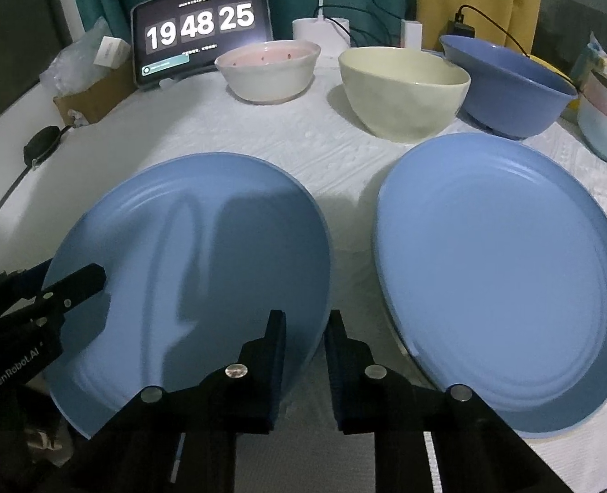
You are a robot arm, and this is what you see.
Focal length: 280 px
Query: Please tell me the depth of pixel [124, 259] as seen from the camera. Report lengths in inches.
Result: 6.5 in
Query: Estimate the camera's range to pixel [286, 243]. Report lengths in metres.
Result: 0.160 m
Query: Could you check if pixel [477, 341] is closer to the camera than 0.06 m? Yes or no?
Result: no
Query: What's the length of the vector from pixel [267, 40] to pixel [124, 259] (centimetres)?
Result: 40.5 cm
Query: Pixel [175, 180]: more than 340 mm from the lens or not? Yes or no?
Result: no
